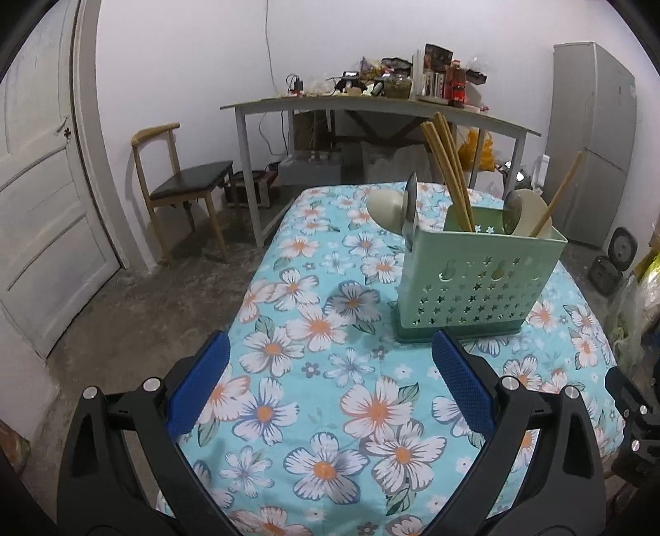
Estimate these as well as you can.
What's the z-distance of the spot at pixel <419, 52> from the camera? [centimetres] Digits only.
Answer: 90.4
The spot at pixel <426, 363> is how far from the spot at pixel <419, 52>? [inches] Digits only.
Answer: 55.2
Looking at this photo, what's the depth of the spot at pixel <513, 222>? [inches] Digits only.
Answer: 8.5
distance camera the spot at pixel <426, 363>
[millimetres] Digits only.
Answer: 240
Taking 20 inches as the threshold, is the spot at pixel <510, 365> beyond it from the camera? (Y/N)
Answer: N
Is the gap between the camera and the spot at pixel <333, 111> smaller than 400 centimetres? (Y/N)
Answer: Y
